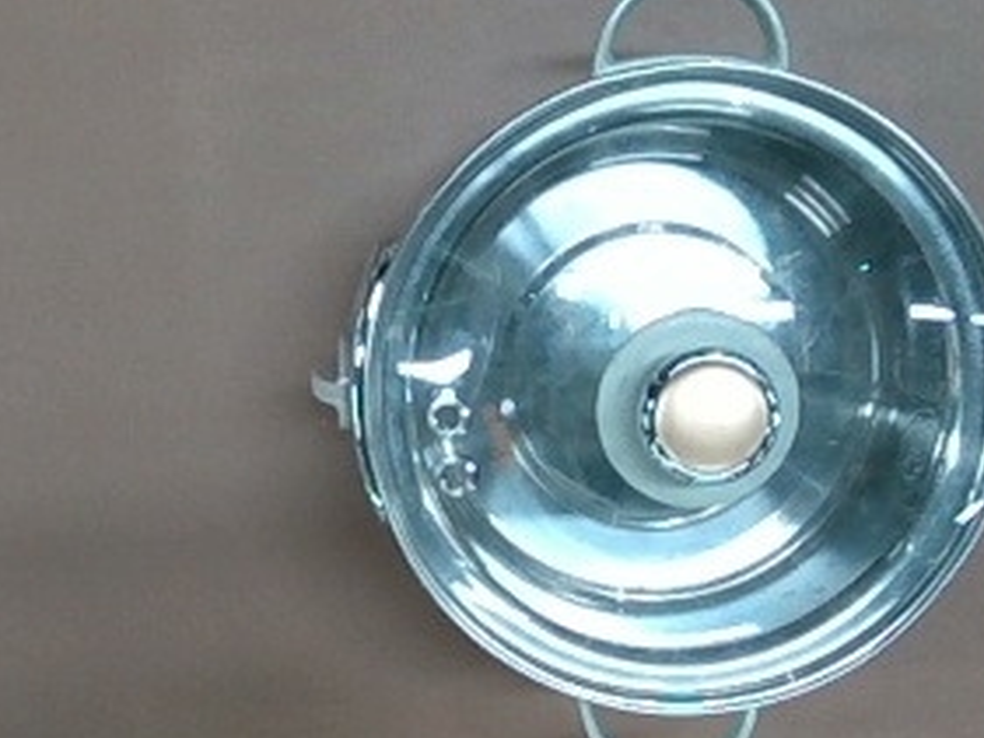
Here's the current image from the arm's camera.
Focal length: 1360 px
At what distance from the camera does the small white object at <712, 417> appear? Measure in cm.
44.8 cm
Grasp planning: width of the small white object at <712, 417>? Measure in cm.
3.7 cm
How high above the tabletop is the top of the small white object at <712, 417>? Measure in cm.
18.4 cm
